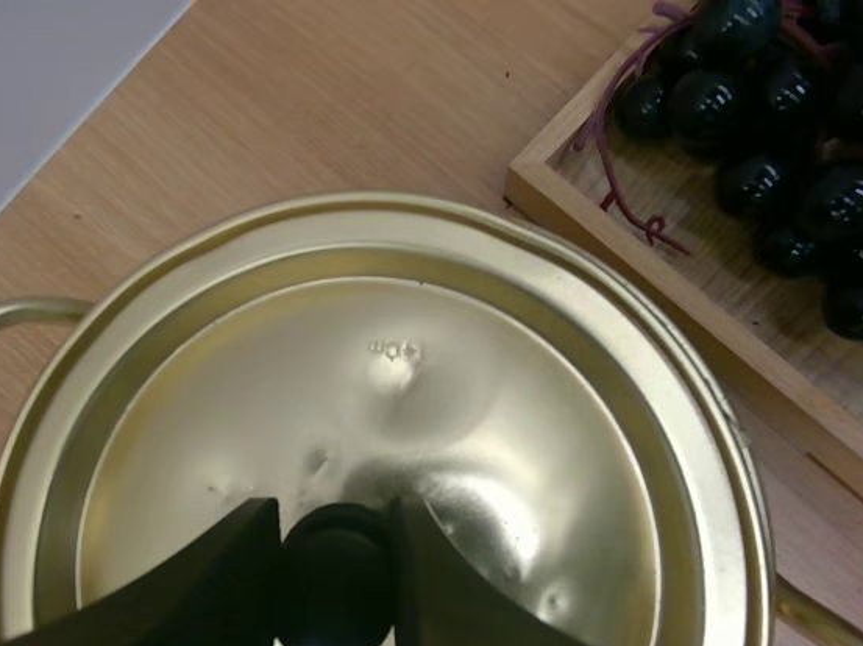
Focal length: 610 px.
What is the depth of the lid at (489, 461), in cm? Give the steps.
Real size ≈ 16.3 cm
Opposite edges: (32, 395), (761, 501)
Size in the image = √((761 - 32)² + (501 - 395)²) = 737 px
Distance from the camera = focal length · real size / size in the image = 610 · 16.3 / 737 = 13.5 cm
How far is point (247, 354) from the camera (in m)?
0.15
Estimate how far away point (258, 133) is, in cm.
23.1
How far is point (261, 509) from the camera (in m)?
0.12
